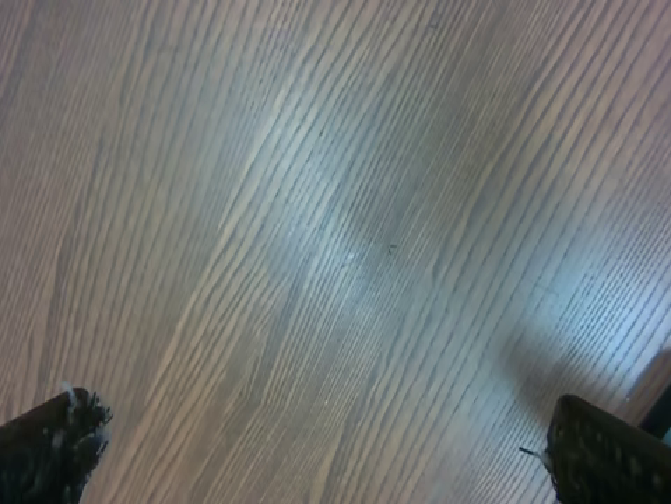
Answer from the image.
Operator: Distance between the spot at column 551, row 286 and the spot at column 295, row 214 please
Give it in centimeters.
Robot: Roughly 20.3 cm in a straight line.
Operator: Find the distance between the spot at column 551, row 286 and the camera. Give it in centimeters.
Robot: It's roughly 34.5 cm from the lens.
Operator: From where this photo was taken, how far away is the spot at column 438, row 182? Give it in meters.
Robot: Approximately 0.341 m.
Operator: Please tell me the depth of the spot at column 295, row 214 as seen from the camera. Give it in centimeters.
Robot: About 35.7 cm from the camera.
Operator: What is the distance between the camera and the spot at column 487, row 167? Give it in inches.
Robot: Estimated at 13.2 in.
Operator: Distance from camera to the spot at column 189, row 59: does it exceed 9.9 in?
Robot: yes
